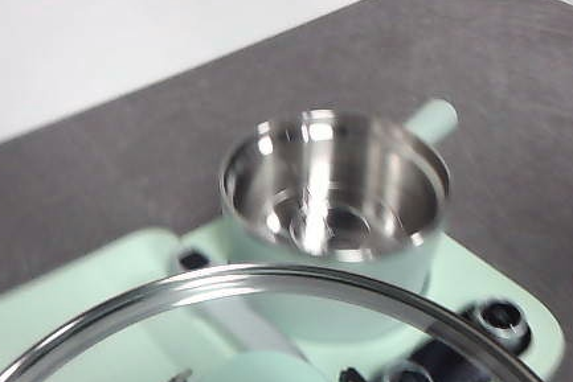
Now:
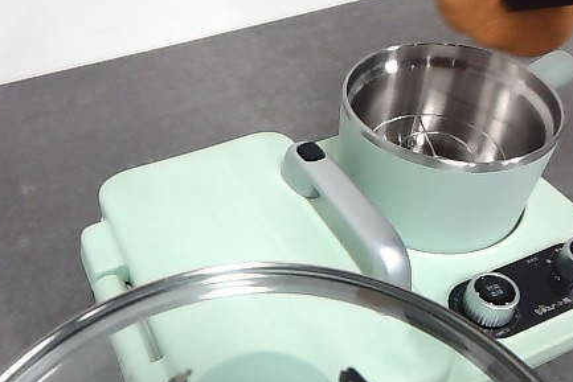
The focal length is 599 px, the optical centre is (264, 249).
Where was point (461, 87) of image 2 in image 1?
[346, 154]
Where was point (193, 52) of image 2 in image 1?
[64, 132]
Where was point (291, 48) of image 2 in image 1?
[169, 114]
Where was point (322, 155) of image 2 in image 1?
[204, 261]
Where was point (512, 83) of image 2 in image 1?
[399, 148]
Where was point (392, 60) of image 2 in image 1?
[267, 137]
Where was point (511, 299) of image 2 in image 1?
out of view
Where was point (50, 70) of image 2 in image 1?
out of view
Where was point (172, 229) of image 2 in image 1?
hidden
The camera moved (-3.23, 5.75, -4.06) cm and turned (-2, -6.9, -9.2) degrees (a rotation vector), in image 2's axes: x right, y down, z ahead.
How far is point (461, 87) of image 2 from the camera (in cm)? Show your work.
In image 1: (346, 154)
Lens distortion: small
With the camera's turn undone = (346, 154) rotated by (2, 6.9, 9.2) degrees = (438, 150)
Shift in y = 150 - 87 = 63 px
Pixels from centre = 150 - 249 = -99 px
Depth = (focal length · move down - pixels from centre · move ahead) / shift = (599 · 5.75 - (-99) · (-4.06)) / 63 = (3444.25 - 401.94) / 63 = 3042.31 / 63 = 48.3 cm
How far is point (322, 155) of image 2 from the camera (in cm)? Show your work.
In image 1: (204, 261)
Lens distortion: small
With the camera's turn undone = (204, 261) rotated by (2, 6.9, 9.2) degrees = (277, 236)
Shift in y = 236 - 155 = 81 px
Pixels from centre = 236 - 249 = -13 px
Depth = (focal length · move down - pixels from centre · move ahead) / shift = (599 · 5.75 - (-13) · (-4.06)) / 81 = (3444.25 - 52.78) / 81 = 3391.47 / 81 = 41.9 cm
